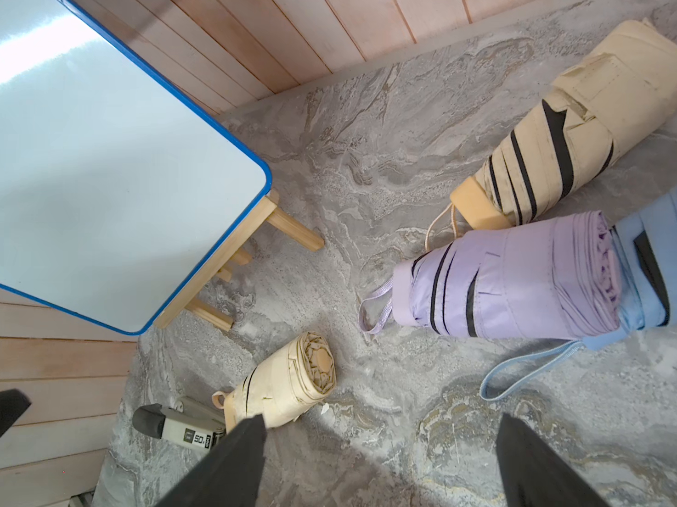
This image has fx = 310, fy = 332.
**Question:** Lateral offset, tool tip to the lilac umbrella @ (509, 277)? Give it in centimetres.
**Answer:** 7.3 cm right

**Question:** Quick one: depth of the lilac umbrella @ (509, 277)? Give it in centimetres.
**Answer:** 18.2 cm

